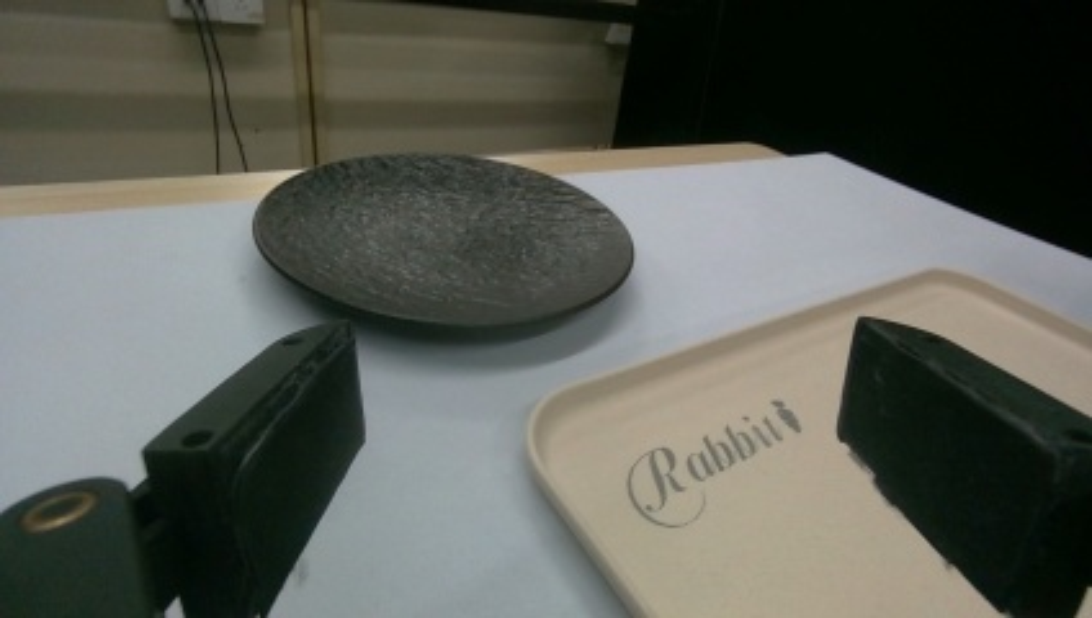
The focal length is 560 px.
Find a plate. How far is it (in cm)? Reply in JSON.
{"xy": [433, 238], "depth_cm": 33.1}
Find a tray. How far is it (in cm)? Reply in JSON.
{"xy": [724, 511], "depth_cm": 20.3}
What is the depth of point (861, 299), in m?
0.350
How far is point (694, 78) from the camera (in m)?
1.500
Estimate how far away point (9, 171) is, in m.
1.126
